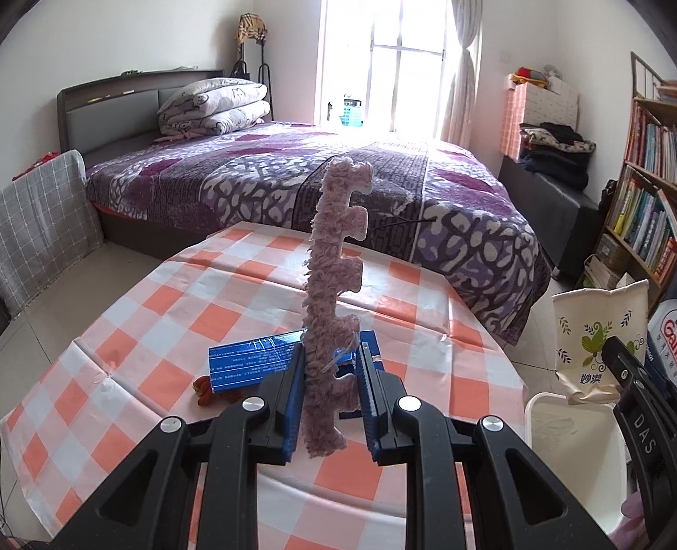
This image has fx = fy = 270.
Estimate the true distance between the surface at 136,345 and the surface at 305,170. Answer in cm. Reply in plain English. I'd say 51.7 centimeters.
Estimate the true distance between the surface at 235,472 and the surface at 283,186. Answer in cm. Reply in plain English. I'd say 59.3 centimeters.
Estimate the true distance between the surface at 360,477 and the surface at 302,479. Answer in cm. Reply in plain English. I'd say 5.3 centimeters.
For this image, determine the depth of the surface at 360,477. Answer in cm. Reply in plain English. It's 19.9 centimeters away.
